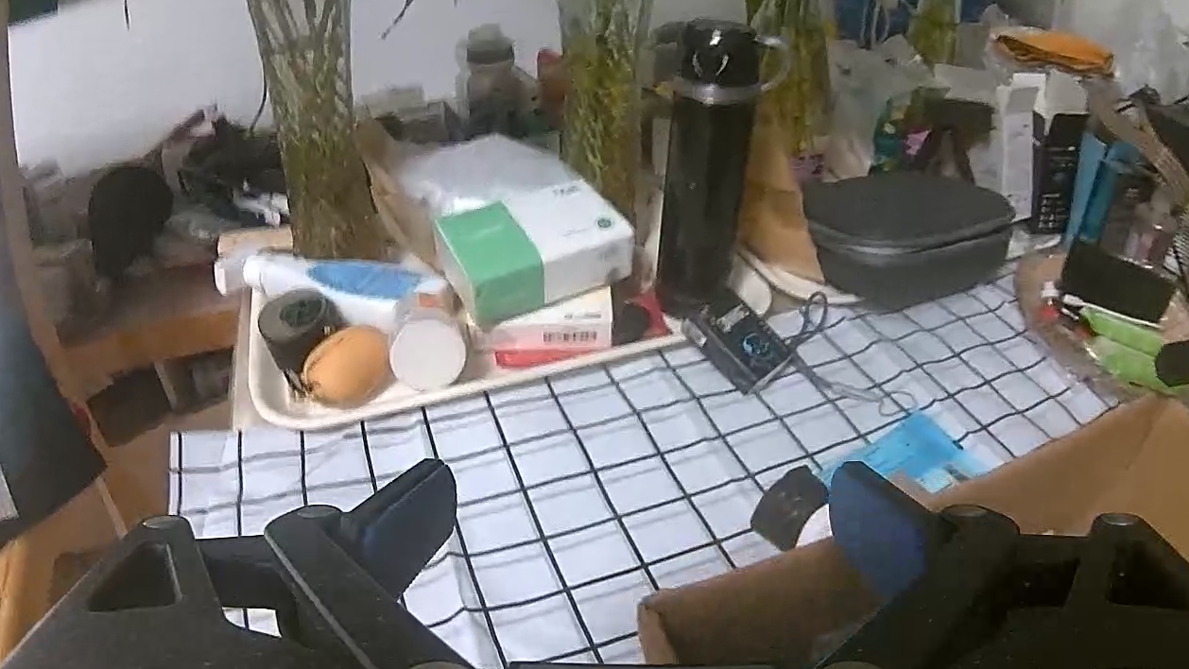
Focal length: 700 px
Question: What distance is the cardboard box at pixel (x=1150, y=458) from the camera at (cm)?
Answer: 26.2

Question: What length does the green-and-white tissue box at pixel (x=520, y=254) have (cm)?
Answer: 14.0

